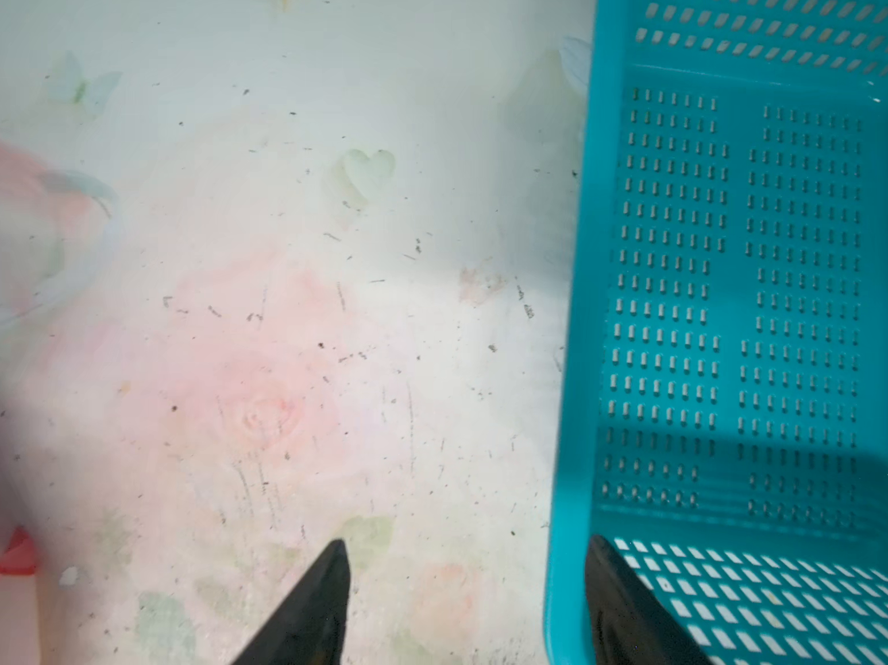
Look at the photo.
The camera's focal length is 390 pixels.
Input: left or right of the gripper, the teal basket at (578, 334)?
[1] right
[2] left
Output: [1]
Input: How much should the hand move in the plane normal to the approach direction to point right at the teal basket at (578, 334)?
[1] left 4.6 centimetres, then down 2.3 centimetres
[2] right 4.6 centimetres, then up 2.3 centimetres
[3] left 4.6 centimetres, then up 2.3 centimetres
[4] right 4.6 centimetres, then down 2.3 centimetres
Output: [2]
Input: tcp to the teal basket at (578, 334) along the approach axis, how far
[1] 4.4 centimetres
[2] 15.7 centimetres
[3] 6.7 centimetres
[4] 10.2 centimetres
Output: [3]
